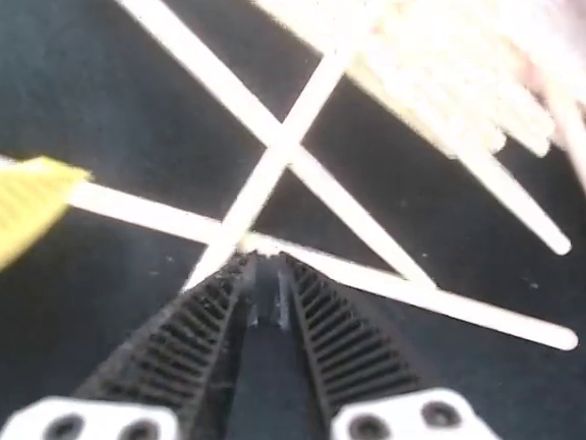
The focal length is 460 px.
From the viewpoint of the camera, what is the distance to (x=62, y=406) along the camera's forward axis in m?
0.08

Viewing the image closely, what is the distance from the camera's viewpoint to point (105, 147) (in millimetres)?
122

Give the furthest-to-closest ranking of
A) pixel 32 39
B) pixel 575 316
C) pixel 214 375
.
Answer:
pixel 575 316 > pixel 32 39 > pixel 214 375

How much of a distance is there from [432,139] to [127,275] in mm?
92

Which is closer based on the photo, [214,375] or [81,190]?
[214,375]

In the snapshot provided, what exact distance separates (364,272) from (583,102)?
2.88 inches

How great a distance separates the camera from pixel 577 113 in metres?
0.12

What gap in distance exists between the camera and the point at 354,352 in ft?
0.31

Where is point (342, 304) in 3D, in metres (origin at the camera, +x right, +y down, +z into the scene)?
(0.012, 0.020, 0.109)

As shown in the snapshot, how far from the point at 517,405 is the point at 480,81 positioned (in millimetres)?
97

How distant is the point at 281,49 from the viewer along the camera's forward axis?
11.6 centimetres

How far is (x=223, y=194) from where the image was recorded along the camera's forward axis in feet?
0.41

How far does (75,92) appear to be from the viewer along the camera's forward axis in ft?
0.39

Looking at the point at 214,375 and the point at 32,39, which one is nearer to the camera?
the point at 214,375

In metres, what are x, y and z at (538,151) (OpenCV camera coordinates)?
(0.066, -0.018, 0.124)

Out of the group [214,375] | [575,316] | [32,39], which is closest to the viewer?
[214,375]

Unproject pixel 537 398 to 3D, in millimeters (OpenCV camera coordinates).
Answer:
(74, 54, 142)

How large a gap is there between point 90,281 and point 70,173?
3.0cm

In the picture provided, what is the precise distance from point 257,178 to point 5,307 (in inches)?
3.15

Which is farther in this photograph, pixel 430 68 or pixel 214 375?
pixel 430 68

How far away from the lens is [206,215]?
0.415 ft

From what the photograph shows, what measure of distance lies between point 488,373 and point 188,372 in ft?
0.31

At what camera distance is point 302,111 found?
0.12 meters
